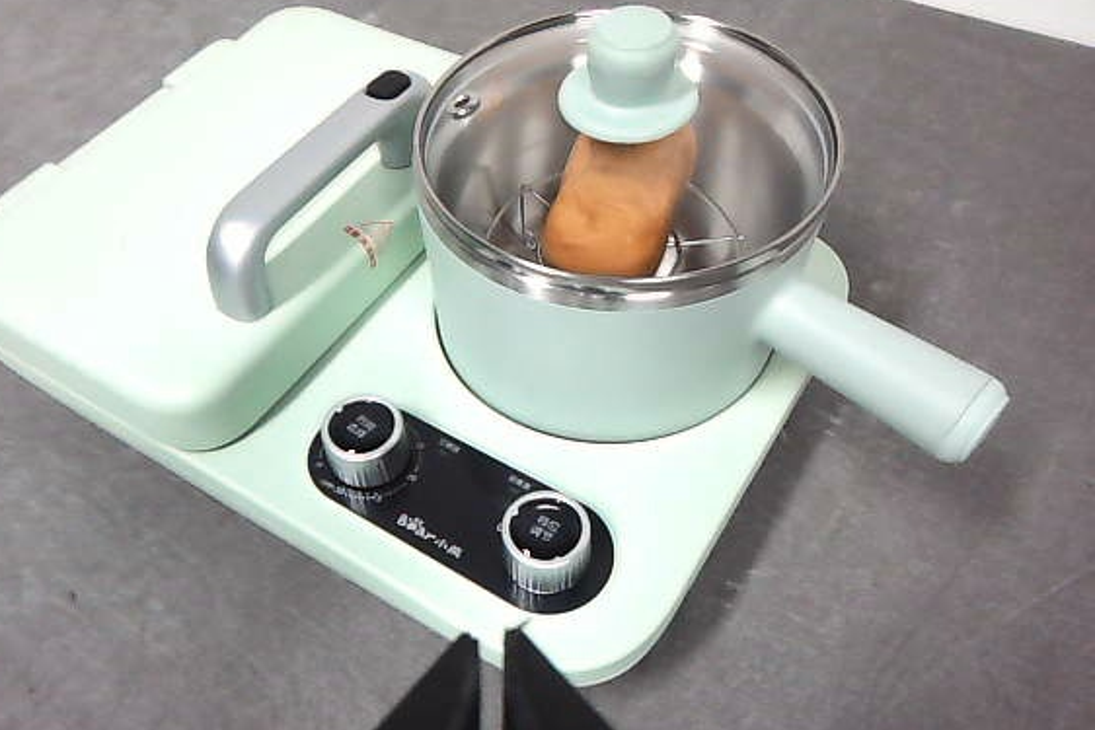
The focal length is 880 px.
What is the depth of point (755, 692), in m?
0.35
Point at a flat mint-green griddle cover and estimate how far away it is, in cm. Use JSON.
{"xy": [141, 259], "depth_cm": 38.3}
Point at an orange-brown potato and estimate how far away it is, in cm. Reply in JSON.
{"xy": [618, 203], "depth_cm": 32.7}
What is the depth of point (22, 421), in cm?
44.9
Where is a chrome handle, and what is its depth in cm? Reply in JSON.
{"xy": [287, 203], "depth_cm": 34.6}
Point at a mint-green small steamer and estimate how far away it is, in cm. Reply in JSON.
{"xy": [599, 357], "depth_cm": 31.4}
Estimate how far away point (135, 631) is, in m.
0.38
